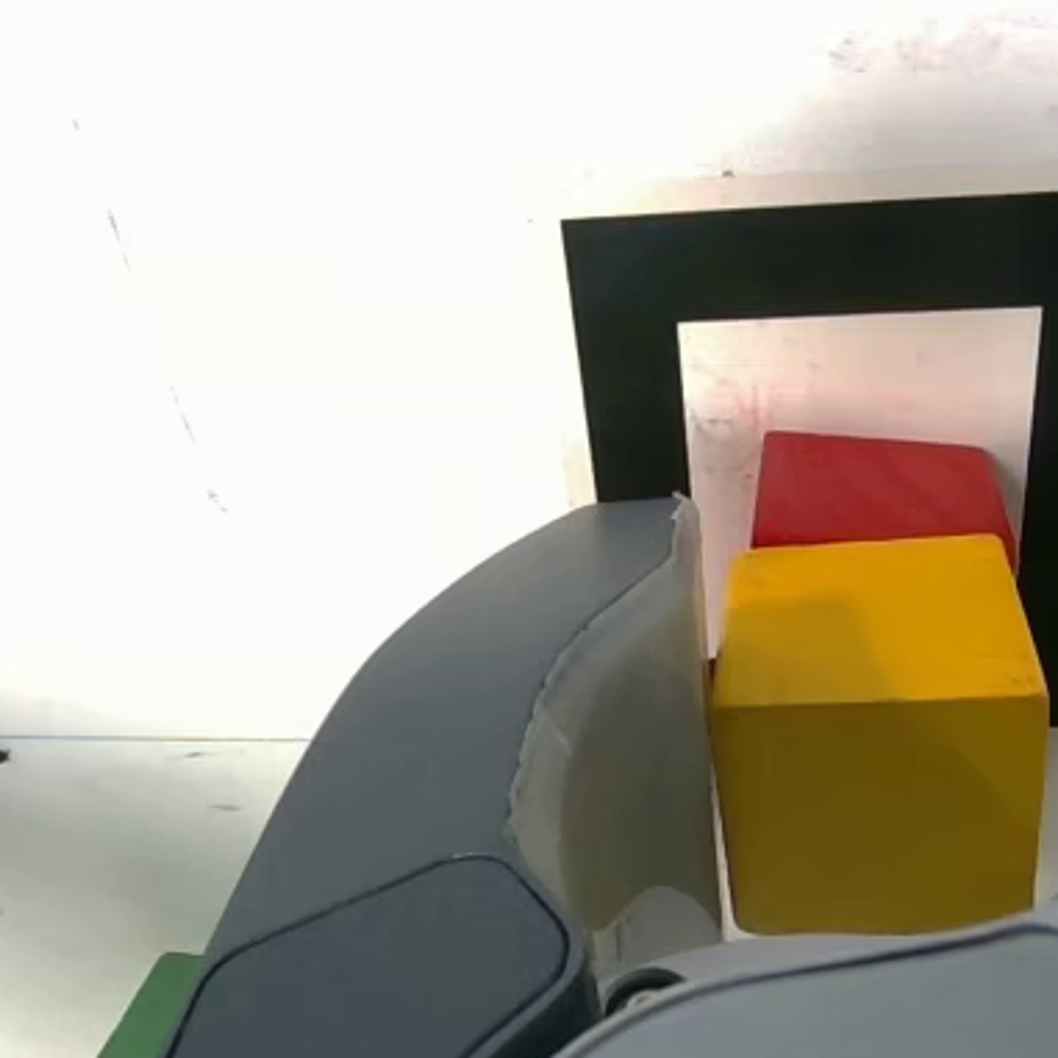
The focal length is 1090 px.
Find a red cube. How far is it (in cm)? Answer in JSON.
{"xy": [834, 490], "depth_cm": 18.0}
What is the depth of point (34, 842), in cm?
27.4
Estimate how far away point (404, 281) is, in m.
0.188
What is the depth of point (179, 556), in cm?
22.3
